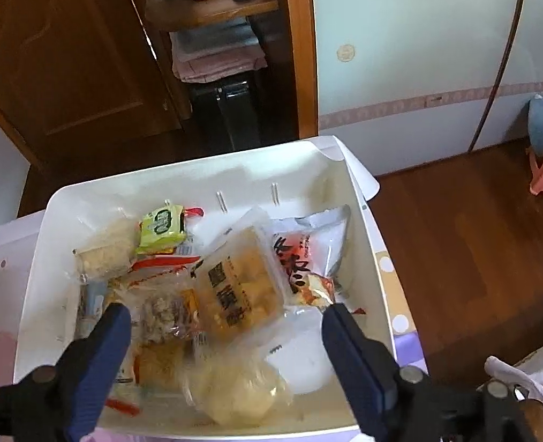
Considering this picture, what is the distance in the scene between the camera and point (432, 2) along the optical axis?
0.62 m

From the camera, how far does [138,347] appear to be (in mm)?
264

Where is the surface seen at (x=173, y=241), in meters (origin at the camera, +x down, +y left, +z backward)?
(0.020, 0.094, -0.307)

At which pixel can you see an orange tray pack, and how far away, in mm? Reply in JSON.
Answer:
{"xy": [241, 292], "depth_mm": 248}

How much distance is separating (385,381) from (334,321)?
0.03 metres

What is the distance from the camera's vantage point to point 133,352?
0.859 feet

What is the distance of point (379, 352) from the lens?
8.8cm

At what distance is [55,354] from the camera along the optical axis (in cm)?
26.0

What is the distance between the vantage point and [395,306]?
0.992 feet

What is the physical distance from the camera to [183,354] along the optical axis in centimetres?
27.1

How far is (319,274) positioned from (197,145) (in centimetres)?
122.1

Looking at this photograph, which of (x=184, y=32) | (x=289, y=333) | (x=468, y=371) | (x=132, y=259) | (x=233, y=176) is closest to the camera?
(x=289, y=333)

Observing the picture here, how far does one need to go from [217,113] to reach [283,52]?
37.6 centimetres

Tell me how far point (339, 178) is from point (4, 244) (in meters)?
0.49

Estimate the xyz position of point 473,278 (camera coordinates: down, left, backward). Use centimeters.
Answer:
(19.4, -71.1, -97.6)

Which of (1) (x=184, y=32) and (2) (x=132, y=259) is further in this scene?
(1) (x=184, y=32)

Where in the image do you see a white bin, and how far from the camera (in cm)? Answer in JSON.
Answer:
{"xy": [172, 184], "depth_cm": 32.8}

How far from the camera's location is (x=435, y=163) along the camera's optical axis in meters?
1.23
